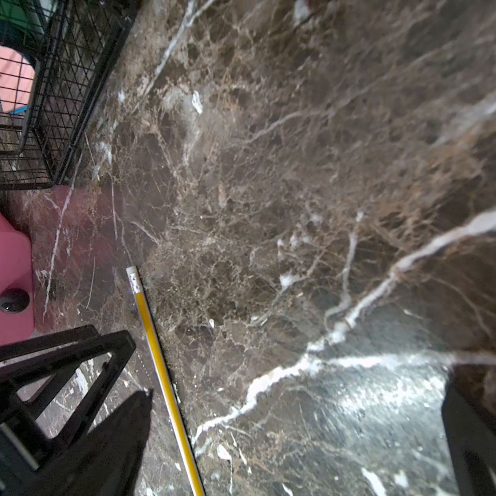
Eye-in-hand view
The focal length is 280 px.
<question>how far sideways is the yellow strip from the tool tip
Use millimetres.</question>
<answer>Left: 77 mm</answer>
<question>Depth estimate for the yellow strip, please. Use millimetres.</question>
<answer>Approx. 213 mm</answer>
